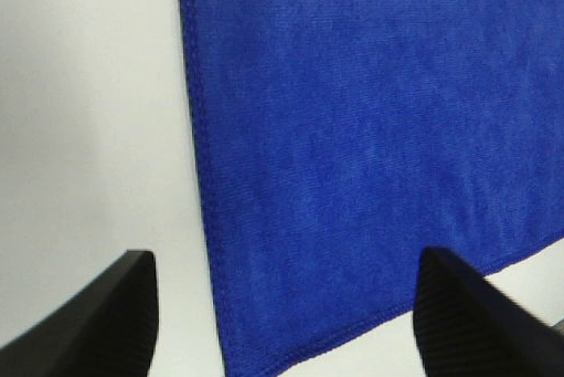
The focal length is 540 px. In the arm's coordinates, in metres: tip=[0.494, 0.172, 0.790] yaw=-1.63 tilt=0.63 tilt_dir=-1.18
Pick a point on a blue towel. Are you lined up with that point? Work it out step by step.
Blue towel: pixel (410, 70)
Going straight down, the gripper lands at: (166, 222)
Error right in the picture: about 0.118 m
Error up in the picture: about 0.053 m
Picture right, in the arm's axes = (cos(yaw), sin(yaw)) = (cos(-1.63), sin(-1.63)) = (-0.059, -0.998)
Picture up, in the arm's axes = (-sin(yaw), cos(yaw)) = (0.998, -0.059)
Move = error right * picture right + error up * picture up = 0.118 * (-0.059, -0.998) + 0.053 * (0.998, -0.059) = (0.046, -0.121) m
Goal = tip + move = (0.494, 0.172) + (0.046, -0.121) = (0.540, 0.051) m
Length of the move = sqrt(0.046^2 + (-0.121)^2) = 0.129 m
Lined up (within 0.02 m)? 0.129 >= 0.02, so no
